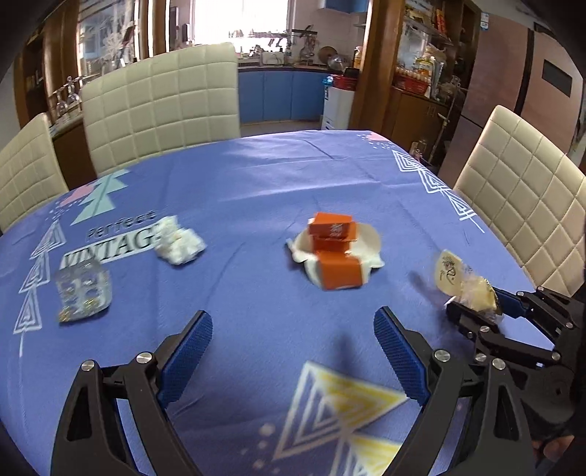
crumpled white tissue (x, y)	column 178, row 242
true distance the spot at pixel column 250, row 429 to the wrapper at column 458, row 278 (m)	0.179
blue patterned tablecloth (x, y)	column 275, row 183
